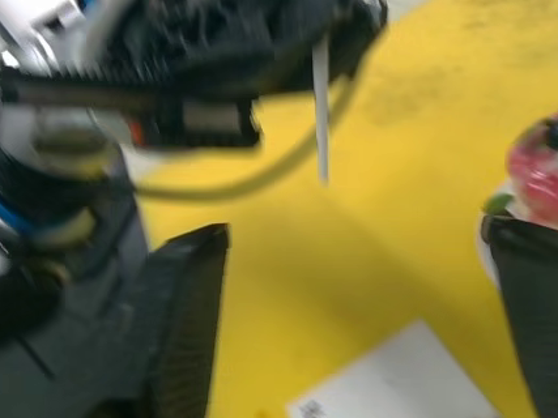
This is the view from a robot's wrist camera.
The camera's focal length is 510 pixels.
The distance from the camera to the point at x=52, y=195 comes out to 30 centimetres.
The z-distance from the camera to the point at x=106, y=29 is 17 centimetres.
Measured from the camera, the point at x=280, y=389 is 28 centimetres away.
